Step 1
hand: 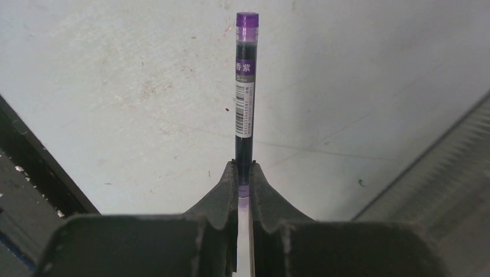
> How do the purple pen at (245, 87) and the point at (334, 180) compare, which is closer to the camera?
The purple pen at (245, 87).
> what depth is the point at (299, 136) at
24.0 cm.
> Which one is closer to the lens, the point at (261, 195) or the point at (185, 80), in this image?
The point at (261, 195).
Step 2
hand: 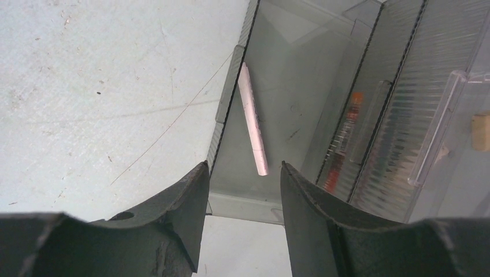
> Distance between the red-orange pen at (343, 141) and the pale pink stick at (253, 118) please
9.4 cm.
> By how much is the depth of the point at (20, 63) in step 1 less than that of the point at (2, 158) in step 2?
3.5 cm.
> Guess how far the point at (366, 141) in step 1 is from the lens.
25.0 cm.
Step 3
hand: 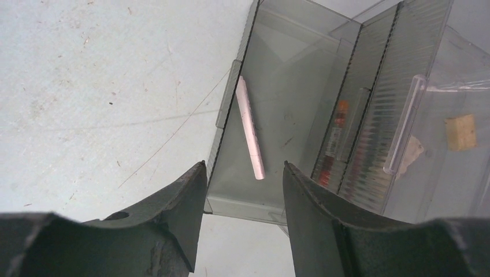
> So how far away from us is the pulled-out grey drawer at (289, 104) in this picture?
31.5 cm.
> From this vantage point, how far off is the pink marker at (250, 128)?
29.1 cm.
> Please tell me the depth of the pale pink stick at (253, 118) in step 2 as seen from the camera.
26.6 cm.
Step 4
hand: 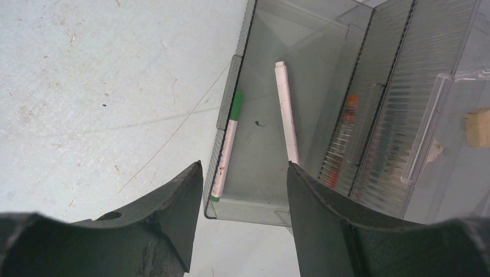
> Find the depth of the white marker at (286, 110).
27.7 cm.
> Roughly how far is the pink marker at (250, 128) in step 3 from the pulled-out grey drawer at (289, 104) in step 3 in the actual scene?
6.3 cm.
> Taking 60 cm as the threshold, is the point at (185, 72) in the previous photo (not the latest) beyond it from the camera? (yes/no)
No.
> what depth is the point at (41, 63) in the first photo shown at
19.4 cm.
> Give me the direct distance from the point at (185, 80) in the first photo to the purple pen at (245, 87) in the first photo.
11.3 cm.
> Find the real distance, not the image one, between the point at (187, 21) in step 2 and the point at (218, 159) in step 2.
14.6 cm.
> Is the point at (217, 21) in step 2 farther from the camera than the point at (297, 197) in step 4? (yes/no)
Yes.
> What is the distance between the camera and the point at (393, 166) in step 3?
16.4 cm.
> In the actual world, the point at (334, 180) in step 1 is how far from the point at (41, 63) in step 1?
28.3 cm.
